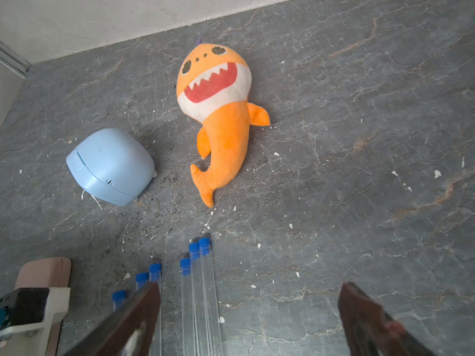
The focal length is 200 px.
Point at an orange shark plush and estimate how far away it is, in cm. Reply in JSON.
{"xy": [215, 77], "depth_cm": 28.2}
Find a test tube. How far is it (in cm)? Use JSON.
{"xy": [215, 337], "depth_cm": 25.5}
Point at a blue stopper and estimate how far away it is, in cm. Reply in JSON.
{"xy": [205, 242], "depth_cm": 28.5}
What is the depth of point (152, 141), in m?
0.39
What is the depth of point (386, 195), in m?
0.26
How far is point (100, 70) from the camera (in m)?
0.50
